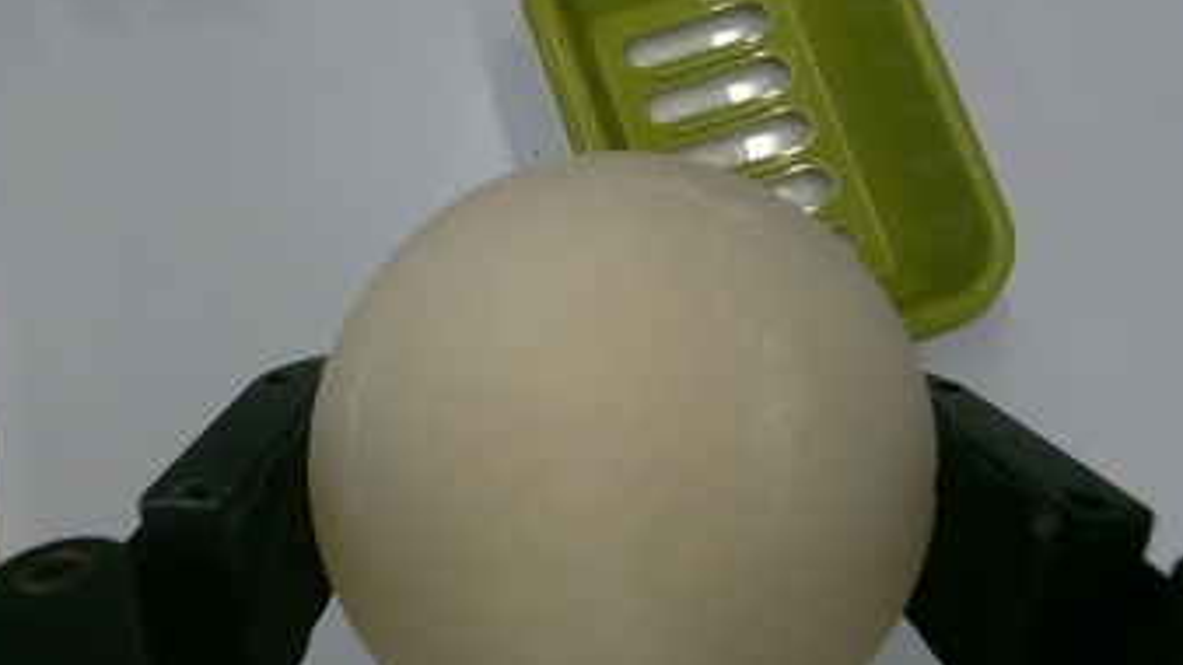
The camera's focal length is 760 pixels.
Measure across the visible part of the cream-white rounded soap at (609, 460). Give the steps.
Real span ≈ 6.4 cm
Opposite edges: (313, 460), (932, 460)
Span in pixels = 932 − 313 = 619 px
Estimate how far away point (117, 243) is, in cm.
22.3
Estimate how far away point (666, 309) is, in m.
0.07
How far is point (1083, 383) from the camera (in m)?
0.21
